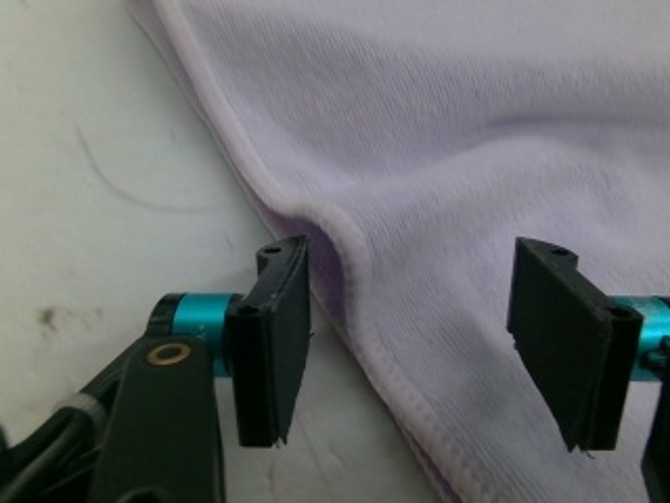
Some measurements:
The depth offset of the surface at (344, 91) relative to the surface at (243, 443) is 5 centimetres.
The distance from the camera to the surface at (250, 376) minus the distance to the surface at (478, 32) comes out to -8 centimetres.
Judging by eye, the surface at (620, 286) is 12 centimetres from the camera.
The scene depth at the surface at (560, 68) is 14 centimetres.
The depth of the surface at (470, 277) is 10 centimetres.
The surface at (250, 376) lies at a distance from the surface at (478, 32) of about 14 centimetres.
